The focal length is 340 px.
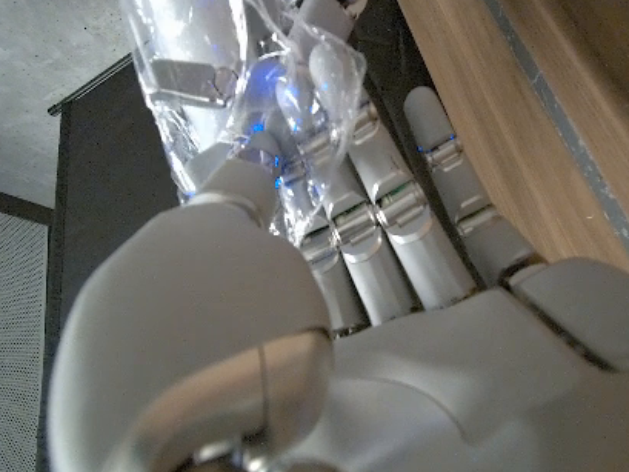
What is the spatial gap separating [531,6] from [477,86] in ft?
0.492

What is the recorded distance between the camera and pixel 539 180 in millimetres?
280

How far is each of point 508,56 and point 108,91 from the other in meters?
0.986

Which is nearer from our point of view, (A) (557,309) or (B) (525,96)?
(A) (557,309)

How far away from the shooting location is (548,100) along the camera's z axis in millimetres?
225

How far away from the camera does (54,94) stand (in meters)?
1.144

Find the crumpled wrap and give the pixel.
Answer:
[225, 69]

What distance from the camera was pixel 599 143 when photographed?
186 millimetres

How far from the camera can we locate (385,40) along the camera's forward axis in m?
0.626

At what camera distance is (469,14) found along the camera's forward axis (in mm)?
312

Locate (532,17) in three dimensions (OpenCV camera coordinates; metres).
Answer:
(0.144, -0.132, 0.210)

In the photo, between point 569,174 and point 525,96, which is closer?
point 569,174

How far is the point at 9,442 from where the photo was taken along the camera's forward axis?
118.1cm

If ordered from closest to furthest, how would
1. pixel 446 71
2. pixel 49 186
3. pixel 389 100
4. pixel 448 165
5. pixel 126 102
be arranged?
pixel 448 165 → pixel 446 71 → pixel 389 100 → pixel 126 102 → pixel 49 186

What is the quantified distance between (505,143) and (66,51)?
120.0 centimetres

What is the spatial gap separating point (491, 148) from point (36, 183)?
1.678m

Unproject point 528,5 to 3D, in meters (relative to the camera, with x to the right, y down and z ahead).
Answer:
(0.142, -0.140, 0.212)

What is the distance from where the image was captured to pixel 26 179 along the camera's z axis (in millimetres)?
1421
